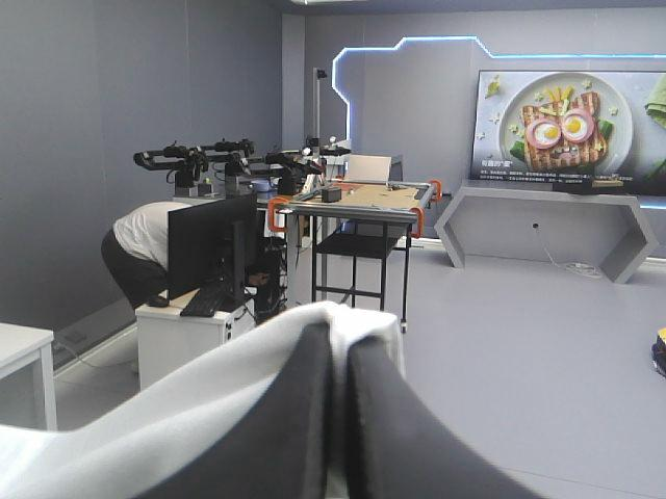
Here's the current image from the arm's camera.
[request] Check which of the spot at column 599, row 391 and the spot at column 197, row 321 is farther from the camera.
[reply] the spot at column 599, row 391
[request] Checking: how far is the spot at column 606, row 30 from my camera right now?
[reply] approx. 4.66 metres
[request] Estimate the real-world distance between the spot at column 599, row 391 and the spot at column 536, row 141.
[reply] approx. 2.84 metres
[request] Please estimate how far the spot at column 197, row 321 lies from the spot at column 190, row 273.
[reply] approx. 0.20 metres
[request] Determine the distance from the spot at column 182, row 157 to the spot at column 606, row 30.
[reply] approx. 3.98 metres
[request] Camera-to-spot at column 73, row 135 range?
[reply] approx. 2.82 metres
[request] What's the distance from my viewpoint to the spot at column 190, row 273?
[reply] approx. 2.09 metres
[request] How far does the camera sit from the spot at column 536, row 141?
[reply] approx. 4.95 metres
